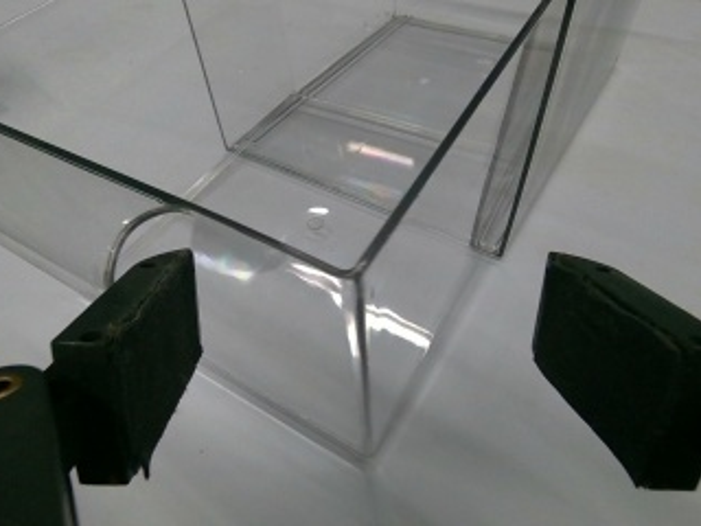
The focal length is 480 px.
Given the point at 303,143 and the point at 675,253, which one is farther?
the point at 303,143

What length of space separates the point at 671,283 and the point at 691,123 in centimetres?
11.7

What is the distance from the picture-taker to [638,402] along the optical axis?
75 millimetres

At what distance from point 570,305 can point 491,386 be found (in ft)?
0.27

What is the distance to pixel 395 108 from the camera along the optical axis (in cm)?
27.6

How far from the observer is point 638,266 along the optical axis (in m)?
0.20

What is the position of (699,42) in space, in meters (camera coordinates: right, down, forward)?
(0.220, -0.139, 0.310)

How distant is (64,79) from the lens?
0.18 m

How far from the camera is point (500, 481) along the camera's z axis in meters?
0.14

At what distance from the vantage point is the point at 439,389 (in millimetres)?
164

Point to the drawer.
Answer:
[303,318]

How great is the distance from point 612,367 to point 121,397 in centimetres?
7.6

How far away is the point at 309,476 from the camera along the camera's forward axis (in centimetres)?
14.7

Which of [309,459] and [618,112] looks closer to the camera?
[309,459]

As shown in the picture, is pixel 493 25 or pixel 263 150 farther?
pixel 493 25

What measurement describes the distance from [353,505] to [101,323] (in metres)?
0.10

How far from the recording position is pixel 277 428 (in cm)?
15.7

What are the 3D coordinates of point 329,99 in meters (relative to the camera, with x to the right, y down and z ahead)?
(-0.013, -0.098, 0.284)
